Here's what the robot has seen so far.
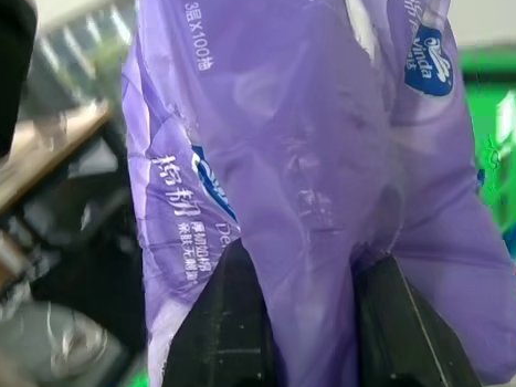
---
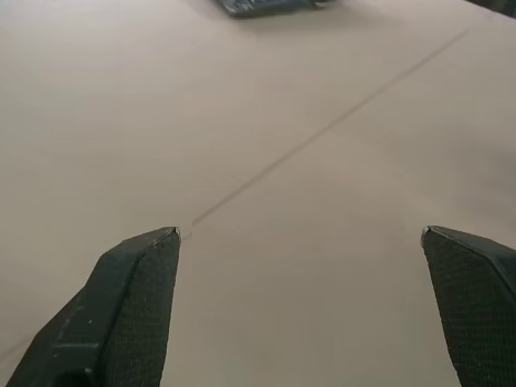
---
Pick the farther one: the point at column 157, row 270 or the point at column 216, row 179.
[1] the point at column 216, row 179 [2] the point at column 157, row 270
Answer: 1
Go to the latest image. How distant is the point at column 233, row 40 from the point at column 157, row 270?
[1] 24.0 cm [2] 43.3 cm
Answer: 2
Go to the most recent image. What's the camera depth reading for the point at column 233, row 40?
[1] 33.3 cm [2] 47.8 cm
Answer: 2
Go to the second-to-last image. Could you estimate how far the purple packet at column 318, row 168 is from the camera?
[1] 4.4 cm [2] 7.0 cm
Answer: 2
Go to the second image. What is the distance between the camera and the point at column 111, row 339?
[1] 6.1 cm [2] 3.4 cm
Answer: 1
